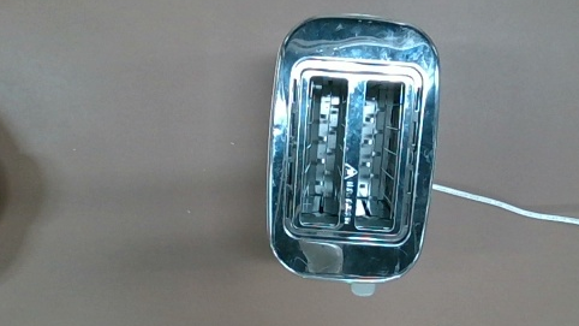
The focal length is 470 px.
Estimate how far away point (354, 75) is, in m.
0.425
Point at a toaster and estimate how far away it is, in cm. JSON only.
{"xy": [351, 161], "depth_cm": 43.7}
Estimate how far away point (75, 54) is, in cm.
59.7
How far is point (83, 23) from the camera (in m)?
0.592
